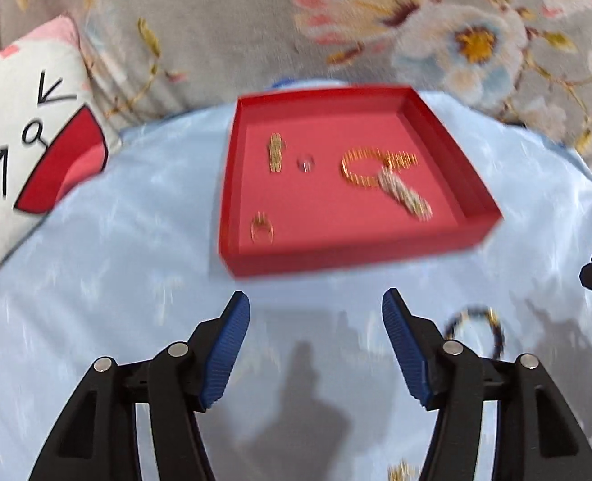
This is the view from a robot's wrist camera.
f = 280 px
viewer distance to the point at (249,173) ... 307 millimeters.
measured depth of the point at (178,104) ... 390 millimeters.
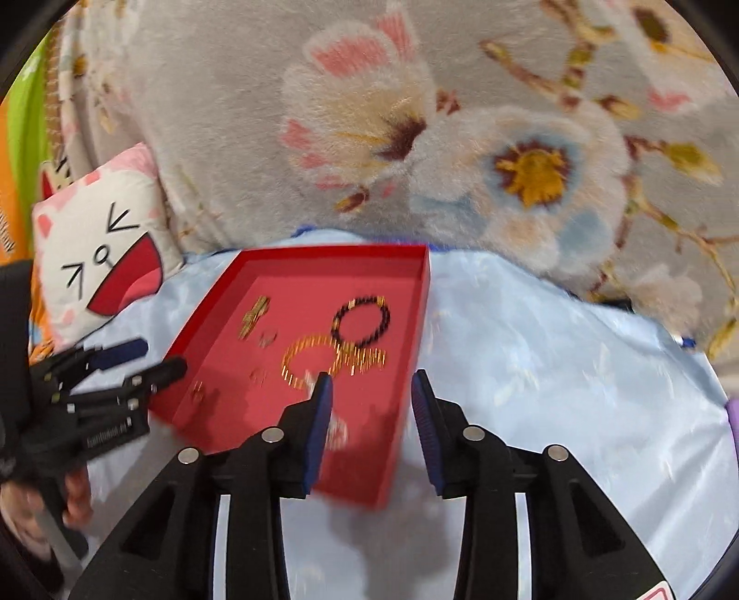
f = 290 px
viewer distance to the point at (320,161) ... 276 millimeters.
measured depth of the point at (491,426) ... 199 millimeters.
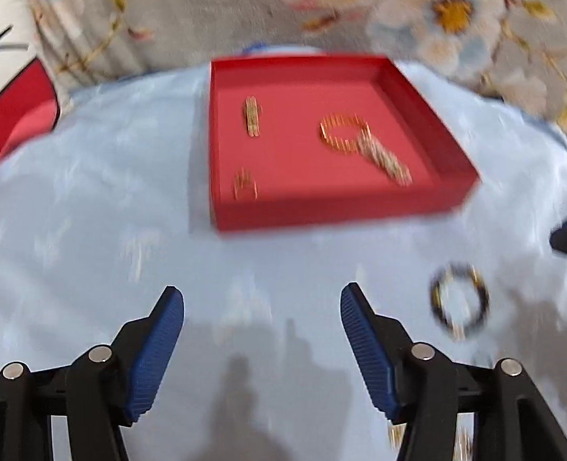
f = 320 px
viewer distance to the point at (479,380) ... 70 millimeters.
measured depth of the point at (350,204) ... 252 millimeters.
